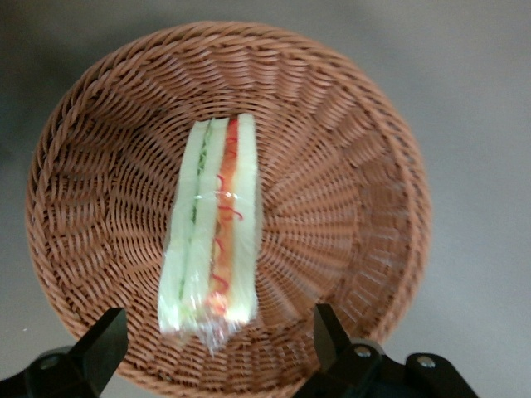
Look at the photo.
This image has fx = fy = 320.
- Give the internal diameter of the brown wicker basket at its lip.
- approx. 275 mm
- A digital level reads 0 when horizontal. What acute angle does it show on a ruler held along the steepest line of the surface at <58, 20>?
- approx. 0°
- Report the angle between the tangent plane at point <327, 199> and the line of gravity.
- approx. 88°
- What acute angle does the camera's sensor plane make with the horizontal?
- approx. 11°
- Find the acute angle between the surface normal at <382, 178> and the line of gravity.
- approx. 62°
